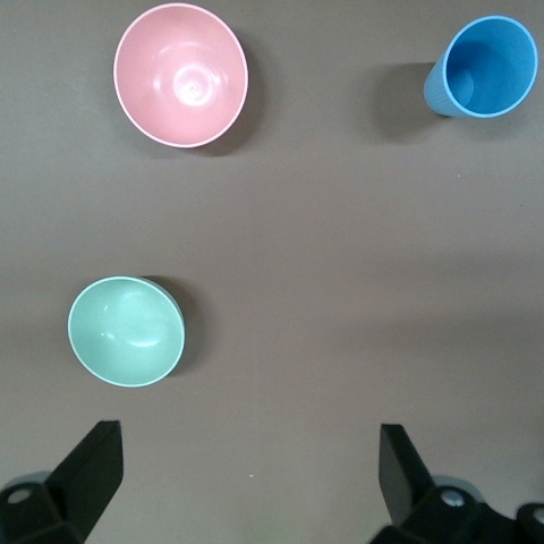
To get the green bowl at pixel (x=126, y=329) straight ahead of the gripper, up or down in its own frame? down
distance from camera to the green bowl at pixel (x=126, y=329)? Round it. about 55cm
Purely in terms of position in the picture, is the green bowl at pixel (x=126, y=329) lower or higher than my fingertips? higher
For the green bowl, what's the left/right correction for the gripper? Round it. 18cm to the left
